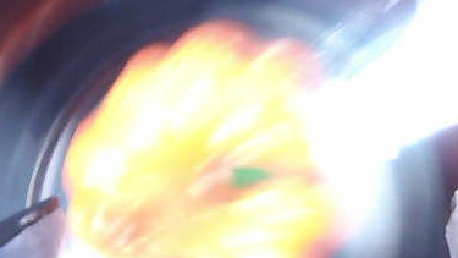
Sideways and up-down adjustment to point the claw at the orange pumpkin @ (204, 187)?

1.3 cm to the left and 0.4 cm up

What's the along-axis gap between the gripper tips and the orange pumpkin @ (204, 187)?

0.5 cm

